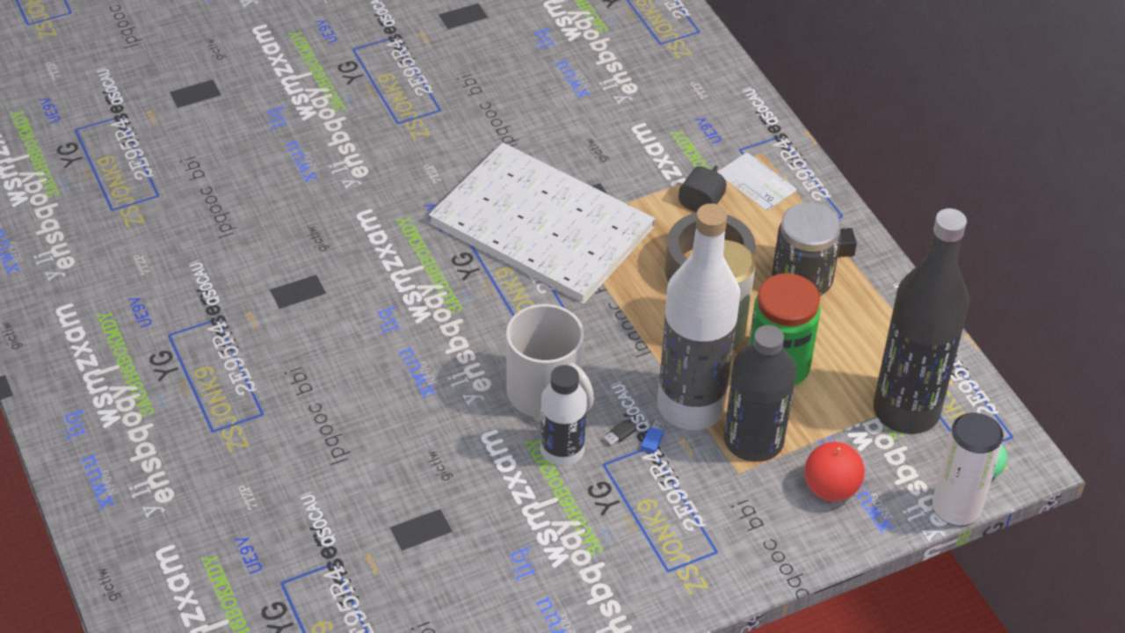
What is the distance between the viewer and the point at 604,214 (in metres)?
2.445

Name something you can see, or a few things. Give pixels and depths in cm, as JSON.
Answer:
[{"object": "bottle", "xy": [759, 397], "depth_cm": 214.1}, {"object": "jar", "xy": [790, 316], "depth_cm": 220.4}]

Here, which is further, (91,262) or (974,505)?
(91,262)

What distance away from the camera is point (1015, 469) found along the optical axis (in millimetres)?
2225

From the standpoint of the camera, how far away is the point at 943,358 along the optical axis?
85.10 inches

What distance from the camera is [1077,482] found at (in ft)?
7.270

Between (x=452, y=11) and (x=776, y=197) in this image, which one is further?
(x=452, y=11)

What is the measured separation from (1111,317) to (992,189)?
0.274 metres

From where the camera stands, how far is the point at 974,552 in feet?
10.589

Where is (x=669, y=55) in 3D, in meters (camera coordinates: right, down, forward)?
(0.139, -0.338, 2.658)

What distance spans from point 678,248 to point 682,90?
1.073 ft

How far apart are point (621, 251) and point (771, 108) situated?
0.330 m

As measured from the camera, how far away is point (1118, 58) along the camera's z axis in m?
2.459

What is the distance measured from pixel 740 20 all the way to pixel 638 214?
104.6cm

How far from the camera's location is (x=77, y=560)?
83.54 inches

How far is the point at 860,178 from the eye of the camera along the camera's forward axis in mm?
3182

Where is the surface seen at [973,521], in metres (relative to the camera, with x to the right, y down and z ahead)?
(0.436, 0.218, 2.172)
